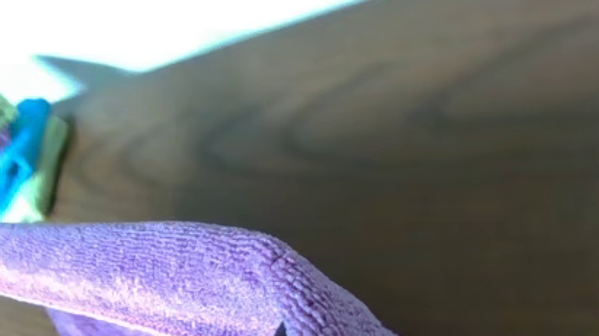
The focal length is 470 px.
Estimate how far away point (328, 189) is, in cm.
31.5
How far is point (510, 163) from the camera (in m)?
0.254
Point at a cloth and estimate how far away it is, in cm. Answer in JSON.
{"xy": [12, 168], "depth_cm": 49.7}
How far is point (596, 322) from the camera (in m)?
0.210
